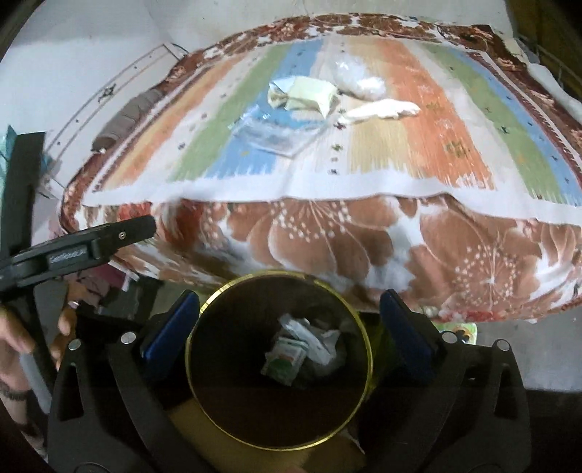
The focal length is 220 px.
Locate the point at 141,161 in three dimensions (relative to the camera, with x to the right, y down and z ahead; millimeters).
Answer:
(-369, -171, 454)

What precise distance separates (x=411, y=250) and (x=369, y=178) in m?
0.10

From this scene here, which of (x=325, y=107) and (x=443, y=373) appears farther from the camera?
(x=325, y=107)

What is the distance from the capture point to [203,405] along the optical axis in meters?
0.21

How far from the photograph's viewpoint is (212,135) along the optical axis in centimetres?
40.9

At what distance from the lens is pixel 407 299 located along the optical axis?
26.7 centimetres

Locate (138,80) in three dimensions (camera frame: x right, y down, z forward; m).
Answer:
(-0.882, -0.879, 0.864)

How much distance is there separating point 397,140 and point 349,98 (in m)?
0.15

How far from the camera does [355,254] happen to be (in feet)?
0.78

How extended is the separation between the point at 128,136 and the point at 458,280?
997 millimetres

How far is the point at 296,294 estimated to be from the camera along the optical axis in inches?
13.43

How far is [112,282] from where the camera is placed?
625 mm

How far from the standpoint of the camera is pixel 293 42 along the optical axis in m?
0.70

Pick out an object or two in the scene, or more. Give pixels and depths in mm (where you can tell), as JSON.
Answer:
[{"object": "brown flowered blanket", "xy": [327, 240], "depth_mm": 243}, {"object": "striped mat", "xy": [418, 146], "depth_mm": 268}, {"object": "white tissue", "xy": [382, 109], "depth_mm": 297}, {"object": "clear bag", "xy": [357, 78]}, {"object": "clear plastic sleeve", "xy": [273, 136]}, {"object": "pale yellow packet", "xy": [309, 93], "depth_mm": 332}]

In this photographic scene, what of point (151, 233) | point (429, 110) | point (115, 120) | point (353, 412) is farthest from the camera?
point (115, 120)

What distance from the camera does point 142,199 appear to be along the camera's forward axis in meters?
0.36

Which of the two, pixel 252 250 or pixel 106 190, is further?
pixel 106 190

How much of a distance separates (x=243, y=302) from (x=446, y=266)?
292mm
